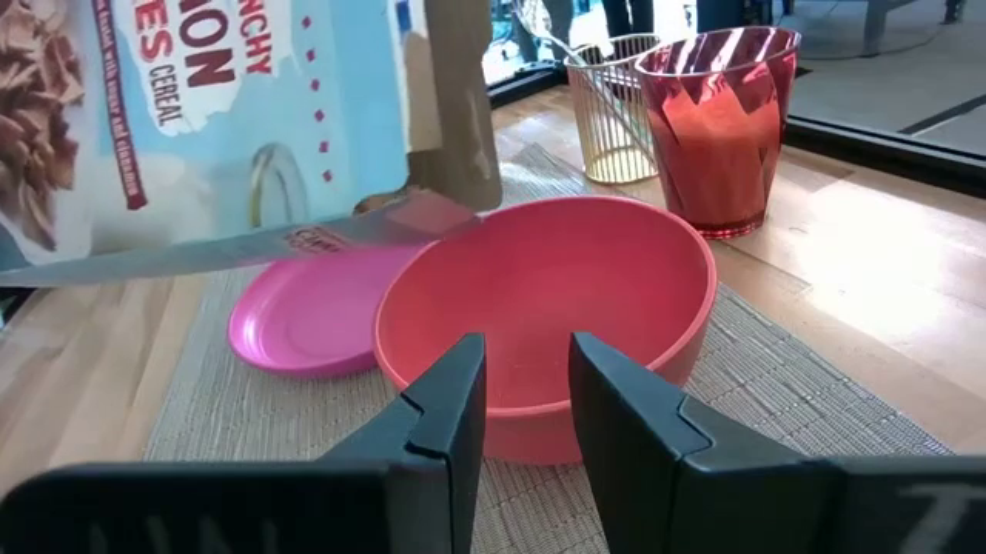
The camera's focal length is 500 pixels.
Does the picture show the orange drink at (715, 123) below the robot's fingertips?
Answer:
Nope.
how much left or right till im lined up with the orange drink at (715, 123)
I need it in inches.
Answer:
4.6 in right.
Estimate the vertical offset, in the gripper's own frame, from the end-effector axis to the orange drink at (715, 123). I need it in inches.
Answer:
1.5 in up.
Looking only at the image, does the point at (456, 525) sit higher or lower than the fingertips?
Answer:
Lower.
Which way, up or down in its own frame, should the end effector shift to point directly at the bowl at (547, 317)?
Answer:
Down.
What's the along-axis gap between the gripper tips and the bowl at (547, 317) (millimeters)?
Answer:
Roughly 170 mm.
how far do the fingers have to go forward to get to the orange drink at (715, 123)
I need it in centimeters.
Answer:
Roughly 20.4 cm.
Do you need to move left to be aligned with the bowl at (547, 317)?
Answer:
Nope.
